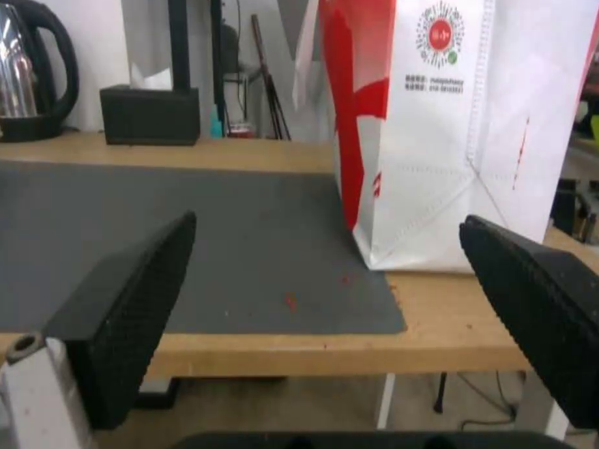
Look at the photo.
The estimated depth of the point at (556, 91) from the camera is 29.7 cm.
The distance between the camera and the point at (96, 287) comes out to 7.9 cm.
The point at (405, 415) has a depth from the camera of 120.6 cm.
